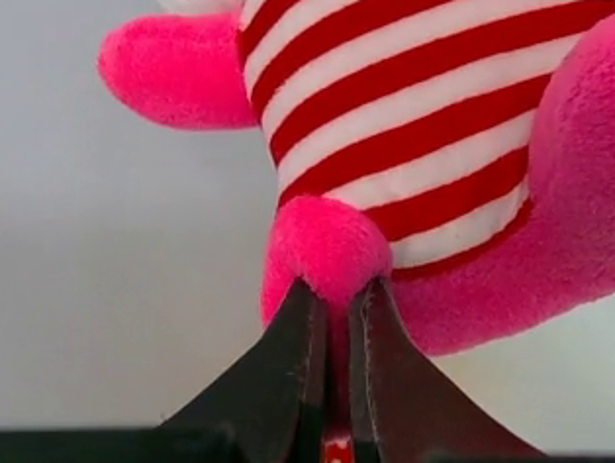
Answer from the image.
Query: In this picture, how far from the camera is the spot at pixel [416, 83]?
A) 9.4 cm
B) 13.4 cm
Result: B
Query: which one is more distant the spot at pixel [431, 114] or the spot at pixel [237, 401]
A) the spot at pixel [431, 114]
B) the spot at pixel [237, 401]
Result: A
Query: What's the depth of the spot at pixel [523, 267] in this frame?
A) 8.1 cm
B) 5.0 cm
C) 3.1 cm
D) 12.9 cm
Result: D
Query: What is the distance between the camera and the spot at pixel [132, 36]?
A) 17.2 cm
B) 8.9 cm
C) 33.2 cm
D) 4.6 cm
Result: A
Query: how far is the spot at pixel [610, 65] from the spot at pixel [237, 401] in real life
A) 10.4 cm
B) 7.0 cm
Result: B
Query: Does the spot at pixel [34, 303] fall at a range of less than 21 cm from the camera?
A) No
B) Yes
Result: A
